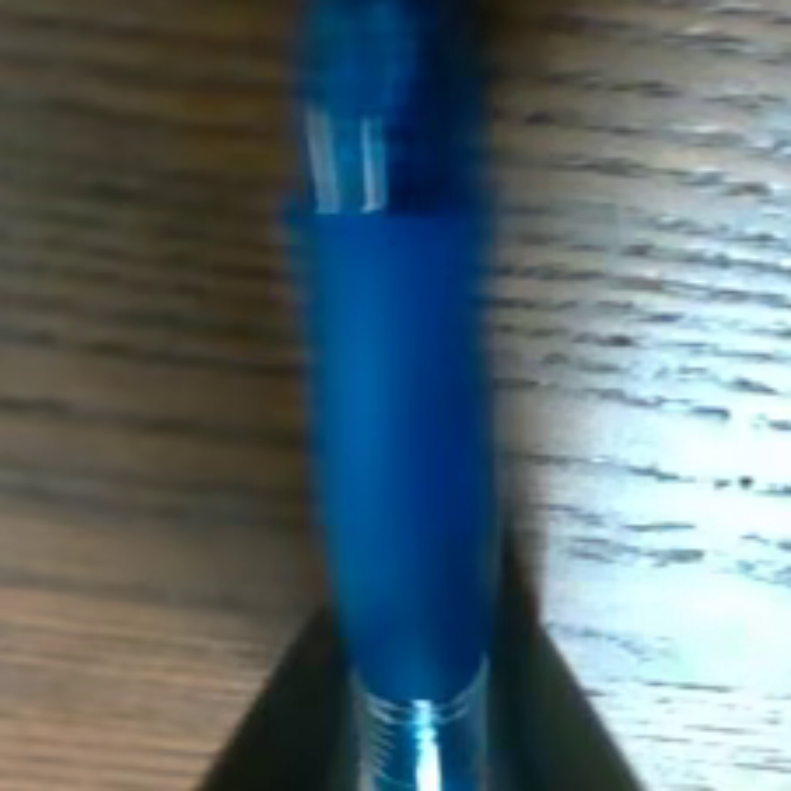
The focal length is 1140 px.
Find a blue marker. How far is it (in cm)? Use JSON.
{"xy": [393, 211], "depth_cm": 7.0}
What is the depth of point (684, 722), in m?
0.101
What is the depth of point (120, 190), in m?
0.076
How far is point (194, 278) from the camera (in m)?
0.079
